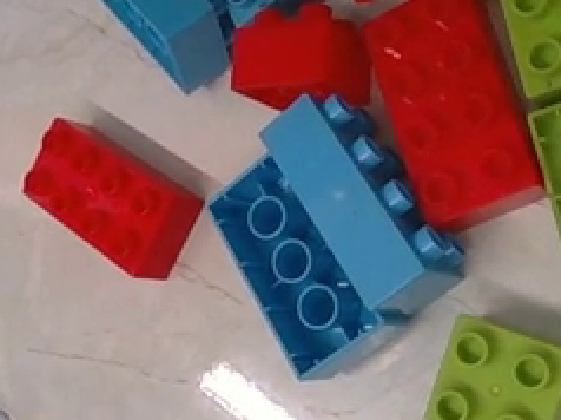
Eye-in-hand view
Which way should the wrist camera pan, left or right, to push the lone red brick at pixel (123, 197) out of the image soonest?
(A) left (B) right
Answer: (B) right
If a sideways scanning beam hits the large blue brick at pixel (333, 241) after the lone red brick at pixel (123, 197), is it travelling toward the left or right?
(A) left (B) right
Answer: (B) right
